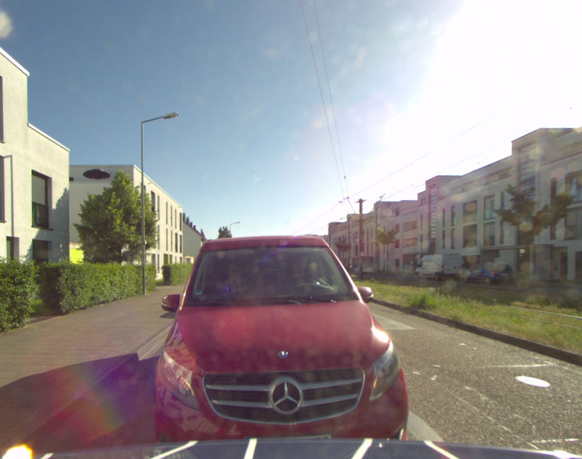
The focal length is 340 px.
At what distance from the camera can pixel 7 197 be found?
453 inches

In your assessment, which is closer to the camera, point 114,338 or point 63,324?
point 114,338

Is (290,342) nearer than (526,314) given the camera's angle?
Yes

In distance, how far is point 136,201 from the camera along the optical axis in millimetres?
16498

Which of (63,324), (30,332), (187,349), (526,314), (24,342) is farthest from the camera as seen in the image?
(526,314)

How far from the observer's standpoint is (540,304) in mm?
12210

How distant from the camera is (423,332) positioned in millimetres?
7933

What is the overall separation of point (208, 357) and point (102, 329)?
7.03 metres

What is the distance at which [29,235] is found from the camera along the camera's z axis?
12623mm

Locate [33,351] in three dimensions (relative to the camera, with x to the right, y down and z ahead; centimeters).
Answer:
(-475, 223, 554)

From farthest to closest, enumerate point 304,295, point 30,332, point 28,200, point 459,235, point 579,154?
1. point 459,235
2. point 579,154
3. point 28,200
4. point 30,332
5. point 304,295

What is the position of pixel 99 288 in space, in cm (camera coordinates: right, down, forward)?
(-671, 205, 1100)

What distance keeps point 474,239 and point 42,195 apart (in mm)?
41442

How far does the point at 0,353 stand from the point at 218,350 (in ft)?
18.7

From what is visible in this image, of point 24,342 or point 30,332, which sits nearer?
point 24,342

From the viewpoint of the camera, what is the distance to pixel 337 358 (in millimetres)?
2300

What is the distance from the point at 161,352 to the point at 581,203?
115ft

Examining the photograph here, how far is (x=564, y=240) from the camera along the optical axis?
30.1 meters

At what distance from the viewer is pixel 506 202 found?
36.6 metres

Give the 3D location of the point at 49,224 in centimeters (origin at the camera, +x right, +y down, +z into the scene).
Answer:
(-1082, -25, 1416)

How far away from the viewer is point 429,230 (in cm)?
5060

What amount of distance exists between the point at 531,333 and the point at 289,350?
6.53m

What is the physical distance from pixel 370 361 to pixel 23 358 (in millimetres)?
5945
